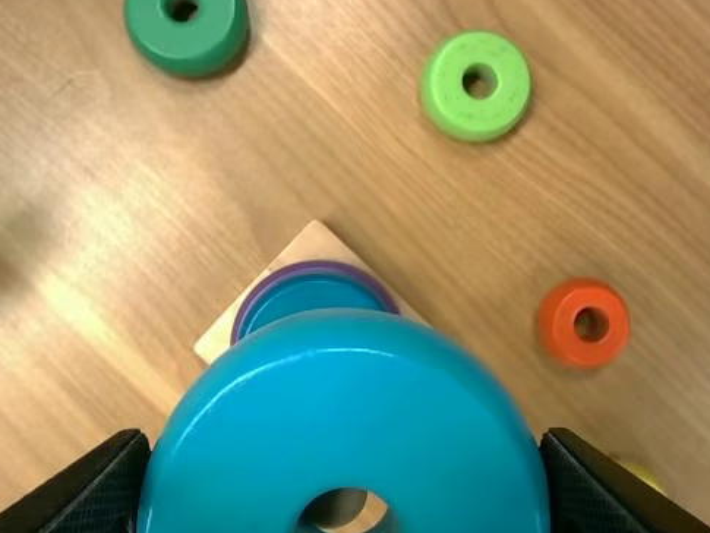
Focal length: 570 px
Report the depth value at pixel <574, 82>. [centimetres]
Approximately 29.0 centimetres
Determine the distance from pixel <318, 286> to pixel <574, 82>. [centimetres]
Approximately 17.3 centimetres
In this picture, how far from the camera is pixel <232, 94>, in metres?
Approximately 0.280 metres
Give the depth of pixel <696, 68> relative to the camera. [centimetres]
Approximately 29.3 centimetres
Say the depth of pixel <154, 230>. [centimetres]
Approximately 27.9 centimetres
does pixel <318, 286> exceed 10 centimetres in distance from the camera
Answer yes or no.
Yes
